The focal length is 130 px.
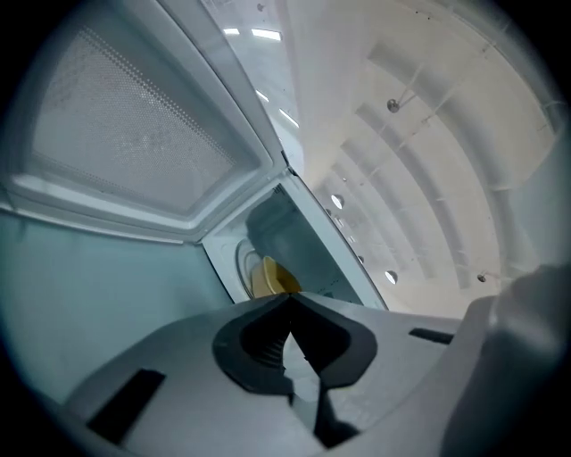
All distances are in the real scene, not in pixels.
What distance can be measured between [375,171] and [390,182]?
0.55 m

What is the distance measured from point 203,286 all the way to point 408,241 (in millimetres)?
5345

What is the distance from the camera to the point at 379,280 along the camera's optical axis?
522.5cm

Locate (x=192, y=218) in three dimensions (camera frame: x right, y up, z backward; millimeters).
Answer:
(-159, 15, -200)

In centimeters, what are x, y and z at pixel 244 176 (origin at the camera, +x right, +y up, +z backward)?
(-6.2, 7.5, -18.8)

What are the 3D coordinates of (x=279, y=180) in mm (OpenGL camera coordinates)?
(-13, 82, -232)

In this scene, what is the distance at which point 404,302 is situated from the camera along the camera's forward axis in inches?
144.70

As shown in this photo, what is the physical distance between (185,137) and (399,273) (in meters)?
7.22

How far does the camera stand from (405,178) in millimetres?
2558

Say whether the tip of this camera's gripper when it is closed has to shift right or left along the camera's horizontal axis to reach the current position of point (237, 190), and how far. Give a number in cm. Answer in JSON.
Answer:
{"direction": "left", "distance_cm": 8.4}

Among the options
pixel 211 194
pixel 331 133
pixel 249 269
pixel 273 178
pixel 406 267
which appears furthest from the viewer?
pixel 406 267

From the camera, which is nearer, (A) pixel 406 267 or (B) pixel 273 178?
(B) pixel 273 178

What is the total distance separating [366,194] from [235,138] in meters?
5.15

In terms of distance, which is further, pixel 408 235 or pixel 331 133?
pixel 408 235

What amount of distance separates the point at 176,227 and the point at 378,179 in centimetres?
459.8

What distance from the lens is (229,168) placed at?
167 millimetres

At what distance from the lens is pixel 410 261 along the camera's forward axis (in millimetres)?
3795

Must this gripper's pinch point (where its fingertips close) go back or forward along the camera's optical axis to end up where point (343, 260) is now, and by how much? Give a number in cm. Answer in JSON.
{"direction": "forward", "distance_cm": 9.3}

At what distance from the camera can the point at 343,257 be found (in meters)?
0.20

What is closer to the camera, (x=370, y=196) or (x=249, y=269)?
(x=249, y=269)

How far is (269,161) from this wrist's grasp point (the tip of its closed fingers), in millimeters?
169

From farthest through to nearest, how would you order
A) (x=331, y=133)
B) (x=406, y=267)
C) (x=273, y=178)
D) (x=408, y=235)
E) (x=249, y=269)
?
1. (x=406, y=267)
2. (x=408, y=235)
3. (x=331, y=133)
4. (x=249, y=269)
5. (x=273, y=178)

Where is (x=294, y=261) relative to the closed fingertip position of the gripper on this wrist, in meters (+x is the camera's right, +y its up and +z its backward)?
(0.020, -0.068, -0.349)

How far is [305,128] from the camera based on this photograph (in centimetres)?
242.9

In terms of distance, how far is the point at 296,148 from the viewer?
4.65 metres

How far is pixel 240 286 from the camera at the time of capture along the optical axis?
242mm

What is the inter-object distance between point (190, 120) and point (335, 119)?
3.57 meters
